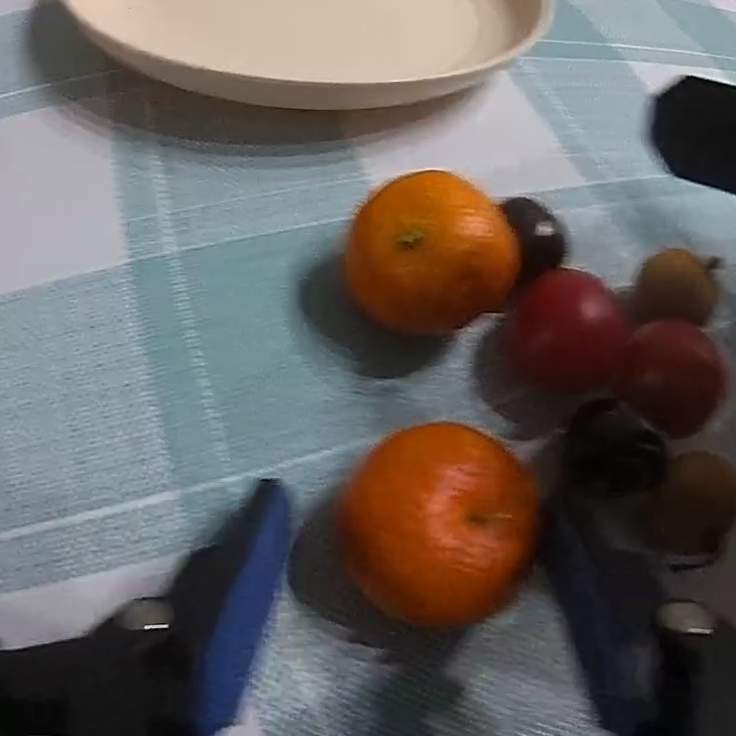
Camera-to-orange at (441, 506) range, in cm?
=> 11.9 cm
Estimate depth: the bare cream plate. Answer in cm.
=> 23.8 cm
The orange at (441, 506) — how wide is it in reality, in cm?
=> 4.0 cm
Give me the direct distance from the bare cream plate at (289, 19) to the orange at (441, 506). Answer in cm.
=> 21.5 cm
